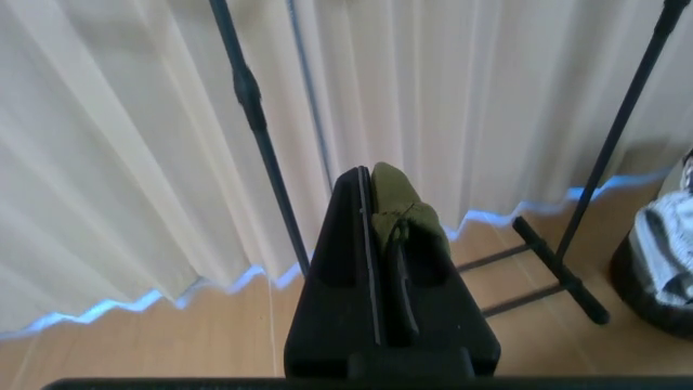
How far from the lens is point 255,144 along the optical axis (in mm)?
878

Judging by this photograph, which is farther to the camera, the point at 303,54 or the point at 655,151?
the point at 655,151

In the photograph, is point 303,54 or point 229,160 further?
point 229,160

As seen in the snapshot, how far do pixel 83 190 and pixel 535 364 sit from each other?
124.1cm

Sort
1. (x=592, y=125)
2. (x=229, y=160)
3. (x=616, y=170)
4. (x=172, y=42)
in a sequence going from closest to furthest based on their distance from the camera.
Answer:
1. (x=172, y=42)
2. (x=229, y=160)
3. (x=592, y=125)
4. (x=616, y=170)

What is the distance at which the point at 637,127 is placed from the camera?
3.644 feet

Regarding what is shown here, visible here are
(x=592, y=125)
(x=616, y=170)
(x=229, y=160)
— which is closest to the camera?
(x=229, y=160)

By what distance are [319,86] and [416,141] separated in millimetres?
345

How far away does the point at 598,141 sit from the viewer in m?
1.11

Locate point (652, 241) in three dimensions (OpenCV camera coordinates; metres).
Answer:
(0.596, 0.092, 0.668)

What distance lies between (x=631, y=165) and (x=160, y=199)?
1567mm

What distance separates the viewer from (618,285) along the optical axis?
1.01m

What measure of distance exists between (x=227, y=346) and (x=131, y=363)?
0.31 meters

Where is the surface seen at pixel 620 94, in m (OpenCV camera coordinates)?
(0.796, -0.282, 0.994)

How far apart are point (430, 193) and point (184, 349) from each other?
91.4 centimetres

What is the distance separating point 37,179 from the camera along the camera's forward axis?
81.5 cm

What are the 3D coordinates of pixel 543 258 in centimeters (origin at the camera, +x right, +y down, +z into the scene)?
(64.7, 21.0, 112.6)

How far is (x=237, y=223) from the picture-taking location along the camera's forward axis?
1068 mm

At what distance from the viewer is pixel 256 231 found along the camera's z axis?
40.91 inches

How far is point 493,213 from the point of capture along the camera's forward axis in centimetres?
124.5

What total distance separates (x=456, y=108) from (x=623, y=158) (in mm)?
774

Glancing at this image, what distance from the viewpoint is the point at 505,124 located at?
3.253ft
